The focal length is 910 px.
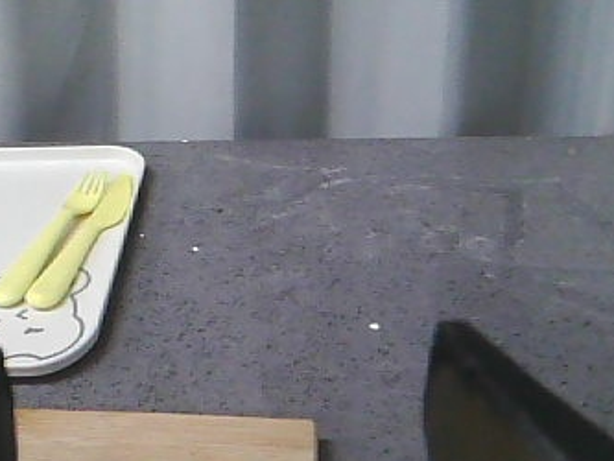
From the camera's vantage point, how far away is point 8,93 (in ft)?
2.390

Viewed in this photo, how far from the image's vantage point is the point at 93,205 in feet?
2.040

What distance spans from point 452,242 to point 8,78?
15.03 inches

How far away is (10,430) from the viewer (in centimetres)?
10.7

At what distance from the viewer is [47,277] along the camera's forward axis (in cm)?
54.6

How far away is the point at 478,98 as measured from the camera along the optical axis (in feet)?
2.458

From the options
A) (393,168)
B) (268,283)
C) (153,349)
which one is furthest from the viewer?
(393,168)

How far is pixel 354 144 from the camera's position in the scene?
2.381 ft

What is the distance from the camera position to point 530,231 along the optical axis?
0.613 m

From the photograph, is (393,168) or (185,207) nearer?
(185,207)

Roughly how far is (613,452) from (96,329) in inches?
17.35

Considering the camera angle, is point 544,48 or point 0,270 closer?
point 0,270

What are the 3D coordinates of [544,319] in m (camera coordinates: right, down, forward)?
(0.131, 0.049, 0.532)

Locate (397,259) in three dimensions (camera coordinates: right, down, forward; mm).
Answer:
(56, 18, 585)

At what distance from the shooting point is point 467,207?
0.639 m

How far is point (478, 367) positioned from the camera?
103 millimetres

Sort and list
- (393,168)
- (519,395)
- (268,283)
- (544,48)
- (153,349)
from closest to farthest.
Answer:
(519,395), (153,349), (268,283), (393,168), (544,48)

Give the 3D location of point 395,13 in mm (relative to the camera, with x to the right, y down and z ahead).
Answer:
(69, -169, 709)

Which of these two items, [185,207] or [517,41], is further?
[517,41]

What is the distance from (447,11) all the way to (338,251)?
23.0cm

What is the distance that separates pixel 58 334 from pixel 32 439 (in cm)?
9.3

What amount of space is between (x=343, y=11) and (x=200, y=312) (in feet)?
0.981

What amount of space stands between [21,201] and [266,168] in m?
0.185
